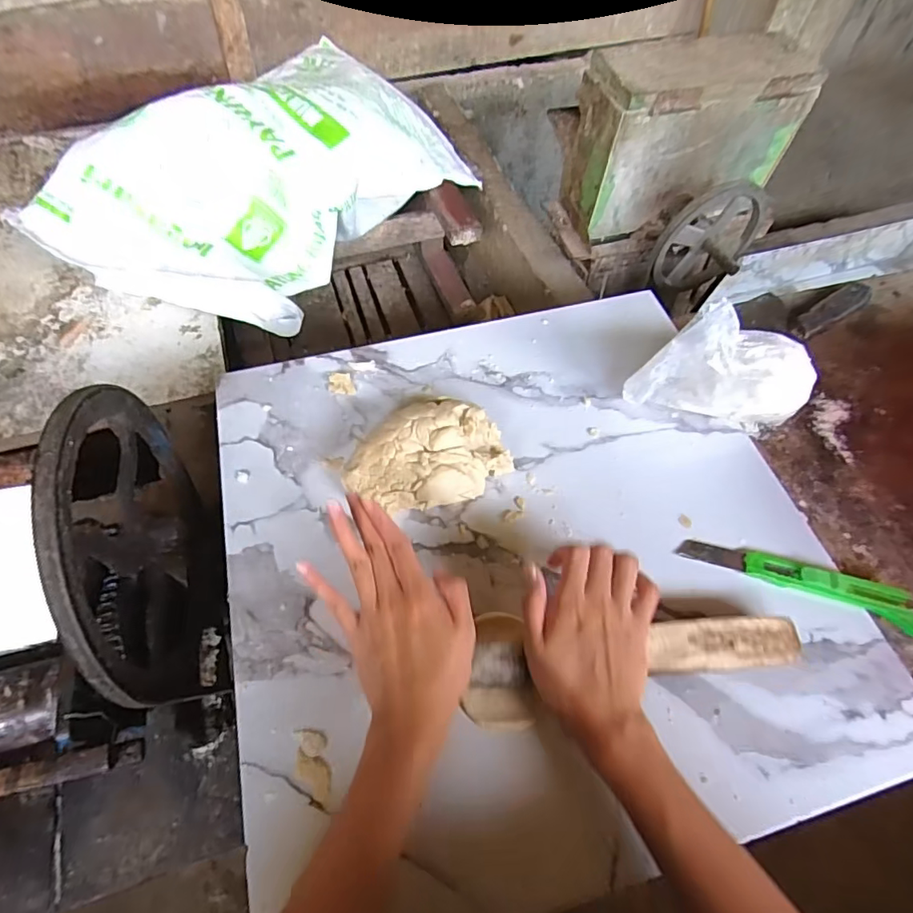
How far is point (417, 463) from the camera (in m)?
0.43
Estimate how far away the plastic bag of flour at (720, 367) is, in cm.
47.5
